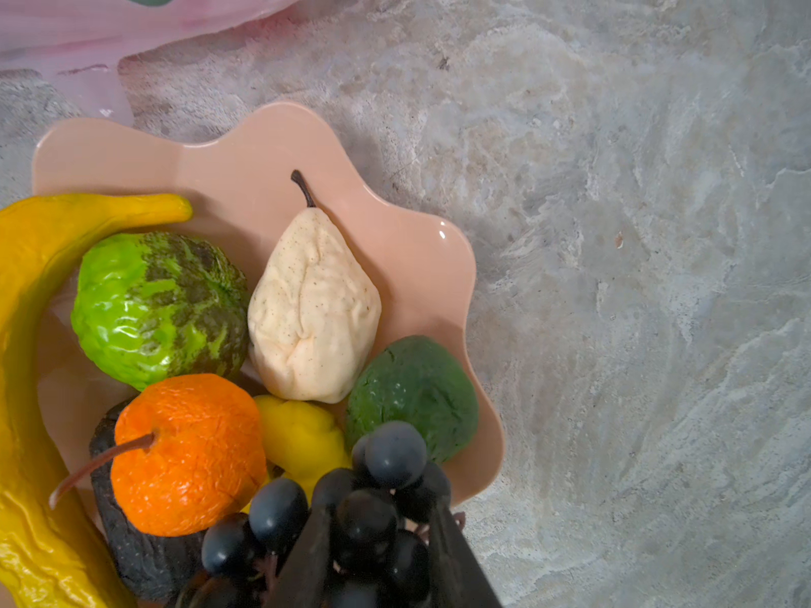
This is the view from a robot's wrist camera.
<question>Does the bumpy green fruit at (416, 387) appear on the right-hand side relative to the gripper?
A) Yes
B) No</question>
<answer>A</answer>
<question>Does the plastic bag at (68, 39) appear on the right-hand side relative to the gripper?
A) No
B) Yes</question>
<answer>A</answer>
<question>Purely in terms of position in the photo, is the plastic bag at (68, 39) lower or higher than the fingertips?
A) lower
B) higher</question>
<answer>B</answer>
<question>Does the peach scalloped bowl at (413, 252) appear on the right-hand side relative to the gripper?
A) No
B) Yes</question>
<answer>B</answer>
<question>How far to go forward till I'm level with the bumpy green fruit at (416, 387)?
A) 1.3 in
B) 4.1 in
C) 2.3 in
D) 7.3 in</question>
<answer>C</answer>
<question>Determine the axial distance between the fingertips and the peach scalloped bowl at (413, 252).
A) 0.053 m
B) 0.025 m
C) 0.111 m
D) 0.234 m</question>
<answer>C</answer>
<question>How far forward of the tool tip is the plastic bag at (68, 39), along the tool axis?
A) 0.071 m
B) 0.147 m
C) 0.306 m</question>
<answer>B</answer>
